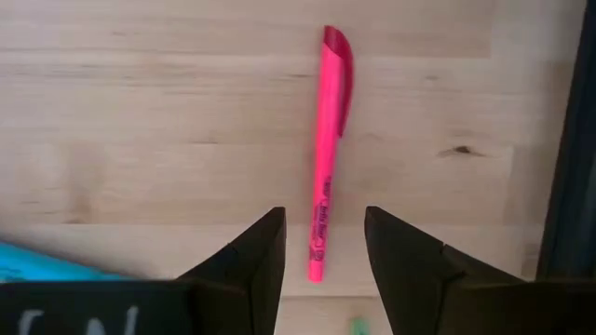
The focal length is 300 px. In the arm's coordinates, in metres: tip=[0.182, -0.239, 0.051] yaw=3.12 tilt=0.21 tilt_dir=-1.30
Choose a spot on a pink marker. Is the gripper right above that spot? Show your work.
Pink marker: at (330, 148)
Where the gripper would land: (325, 190)
Error right in the image ≈ 0.002 m
Error up in the image ≈ 0.023 m
Image right, in the arm's axes = (cos(yaw), sin(yaw)) = (cos(3.12), sin(3.12)) = (-1.000, 0.022)
Image up, in the arm's axes = (-sin(yaw), cos(yaw)) = (-0.022, -1.000)
Move = error right × image right + error up × image up = 0.002 × (-1.000, 0.022) + 0.023 × (-0.022, -1.000) = (-0.003, -0.023) m
Target = tip + move = (0.182, -0.239) + (-0.003, -0.023) = (0.179, -0.262) m
Length of the move = √((-0.003)² + (-0.023)²) = 0.023 m
Lined up (within 0.02 m)? 0.023 ≥ 0.02, so no
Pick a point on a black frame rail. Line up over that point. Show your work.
Black frame rail: at (569, 148)
Where the gripper would land: (325, 190)
Error right in the image ≈ 0.134 m
Error up in the image ≈ 0.022 m
Image right, in the arm's axes = (cos(yaw), sin(yaw)) = (cos(3.12), sin(3.12)) = (-1.000, 0.022)
Image up, in the arm's axes = (-sin(yaw), cos(yaw)) = (-0.022, -1.000)
Move = error right × image right + error up × image up = 0.134 × (-1.000, 0.022) + 0.022 × (-0.022, -1.000) = (-0.134, -0.019) m
Target = tip + move = (0.182, -0.239) + (-0.134, -0.019) = (0.048, -0.258) m
Length of the move = √((-0.134)² + (-0.019)²) = 0.135 m
Lined up already (within 0.02 m)? 0.135 ≥ 0.02, so no
